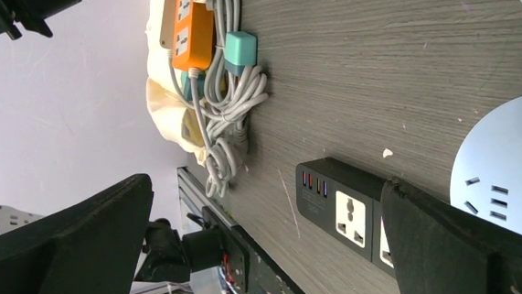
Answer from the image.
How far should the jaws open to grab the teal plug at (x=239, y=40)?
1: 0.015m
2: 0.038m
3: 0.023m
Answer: 2
